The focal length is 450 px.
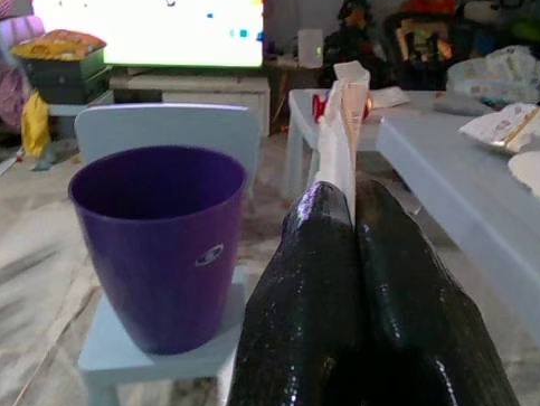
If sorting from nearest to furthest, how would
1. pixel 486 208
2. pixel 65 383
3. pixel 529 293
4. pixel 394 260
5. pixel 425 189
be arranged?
pixel 394 260, pixel 529 293, pixel 486 208, pixel 425 189, pixel 65 383

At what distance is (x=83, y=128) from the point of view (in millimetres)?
930

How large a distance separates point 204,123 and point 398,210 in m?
0.893

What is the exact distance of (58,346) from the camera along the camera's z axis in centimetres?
123.0

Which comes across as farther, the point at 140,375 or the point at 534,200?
the point at 140,375

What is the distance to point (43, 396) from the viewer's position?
3.611 feet

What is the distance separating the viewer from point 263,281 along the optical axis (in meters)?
0.068

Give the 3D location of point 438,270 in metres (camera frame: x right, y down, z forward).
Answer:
(0.024, 0.010, 0.065)

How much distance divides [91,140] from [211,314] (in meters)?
0.428

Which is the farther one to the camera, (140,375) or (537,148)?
(140,375)

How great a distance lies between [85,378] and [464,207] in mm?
714

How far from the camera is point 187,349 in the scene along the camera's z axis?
33.00 inches

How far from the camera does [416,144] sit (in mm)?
503

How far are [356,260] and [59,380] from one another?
4.085 feet

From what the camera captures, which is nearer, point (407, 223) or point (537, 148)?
point (407, 223)

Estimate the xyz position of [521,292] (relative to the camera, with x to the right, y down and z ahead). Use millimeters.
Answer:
(179, 64, 318)

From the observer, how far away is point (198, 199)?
2.964 feet

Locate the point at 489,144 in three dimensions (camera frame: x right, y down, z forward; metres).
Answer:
(0.237, -0.063, 0.475)

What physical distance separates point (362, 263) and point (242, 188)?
674 millimetres

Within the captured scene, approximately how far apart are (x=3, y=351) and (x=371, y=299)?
4.541ft

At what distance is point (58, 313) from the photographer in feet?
4.371

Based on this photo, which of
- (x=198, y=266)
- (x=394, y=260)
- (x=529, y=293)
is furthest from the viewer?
(x=198, y=266)

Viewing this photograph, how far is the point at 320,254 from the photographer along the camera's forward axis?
2.63 inches
